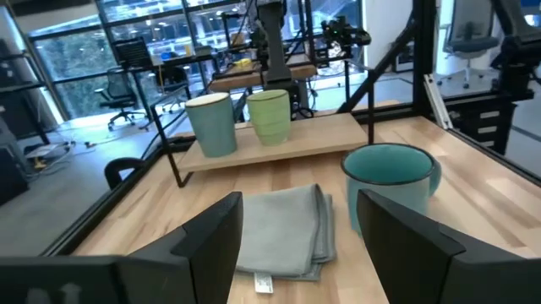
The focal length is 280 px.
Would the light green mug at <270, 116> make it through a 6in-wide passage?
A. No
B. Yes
B.
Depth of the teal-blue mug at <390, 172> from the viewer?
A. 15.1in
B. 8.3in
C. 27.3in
A.
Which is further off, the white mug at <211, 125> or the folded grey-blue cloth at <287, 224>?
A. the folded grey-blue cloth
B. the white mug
B.
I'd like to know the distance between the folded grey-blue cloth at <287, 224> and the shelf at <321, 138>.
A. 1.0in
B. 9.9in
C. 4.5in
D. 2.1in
B.
